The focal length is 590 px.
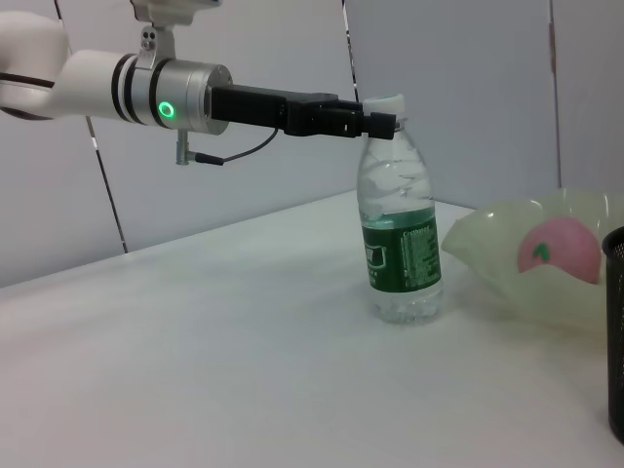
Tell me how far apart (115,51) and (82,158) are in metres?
0.15

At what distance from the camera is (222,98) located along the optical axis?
0.47 meters

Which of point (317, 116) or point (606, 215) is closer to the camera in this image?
point (317, 116)

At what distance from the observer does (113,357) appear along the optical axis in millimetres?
517

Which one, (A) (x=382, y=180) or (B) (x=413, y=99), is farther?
(B) (x=413, y=99)

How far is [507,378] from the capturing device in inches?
15.23

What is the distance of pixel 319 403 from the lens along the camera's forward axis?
39.6 centimetres

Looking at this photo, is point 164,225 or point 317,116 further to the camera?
point 164,225

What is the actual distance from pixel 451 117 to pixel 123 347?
480 millimetres

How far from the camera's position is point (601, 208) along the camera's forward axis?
550 mm

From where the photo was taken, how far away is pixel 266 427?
380 mm

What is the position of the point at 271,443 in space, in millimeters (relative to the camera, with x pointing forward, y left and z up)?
(363, 29, -127)

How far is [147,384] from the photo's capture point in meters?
0.46

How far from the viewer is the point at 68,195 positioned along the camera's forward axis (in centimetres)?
80.7

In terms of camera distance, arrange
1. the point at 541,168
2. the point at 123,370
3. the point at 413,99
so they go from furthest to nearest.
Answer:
1. the point at 413,99
2. the point at 541,168
3. the point at 123,370

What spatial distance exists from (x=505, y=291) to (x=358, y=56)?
1.846ft

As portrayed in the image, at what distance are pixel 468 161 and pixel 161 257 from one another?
420 mm

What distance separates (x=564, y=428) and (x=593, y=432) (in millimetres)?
15

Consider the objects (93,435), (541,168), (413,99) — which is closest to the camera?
(93,435)

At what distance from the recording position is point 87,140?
2.632 ft

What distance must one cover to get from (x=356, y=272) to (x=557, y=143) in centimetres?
24.6

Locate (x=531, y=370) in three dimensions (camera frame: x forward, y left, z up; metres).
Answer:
(0.392, -0.141, -0.089)

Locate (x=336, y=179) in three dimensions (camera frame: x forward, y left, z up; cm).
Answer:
(96.7, -3.0, 9.2)
